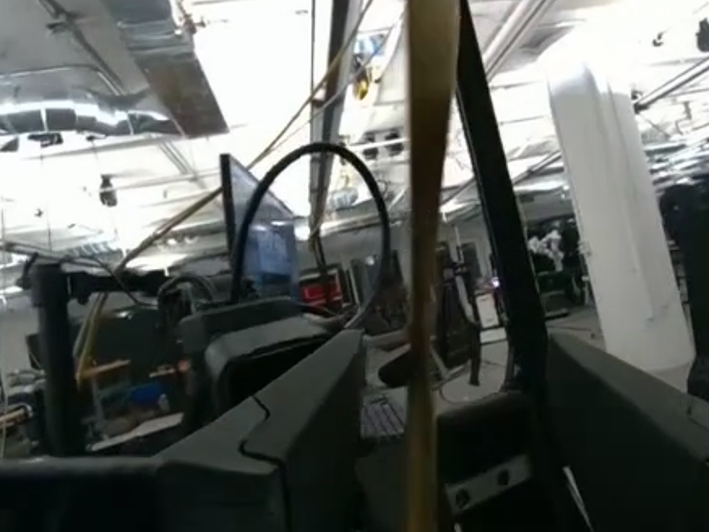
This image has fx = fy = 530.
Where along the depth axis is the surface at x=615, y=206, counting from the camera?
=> I'd say 3.820 m.
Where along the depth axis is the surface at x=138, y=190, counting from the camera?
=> I'd say 5.091 m.
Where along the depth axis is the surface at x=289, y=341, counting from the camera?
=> I'd say 0.217 m.
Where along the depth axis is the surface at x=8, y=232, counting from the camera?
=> I'd say 4.709 m.
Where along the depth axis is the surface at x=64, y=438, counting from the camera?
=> I'd say 0.963 m.
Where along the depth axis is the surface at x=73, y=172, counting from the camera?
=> I'd say 4.607 m.
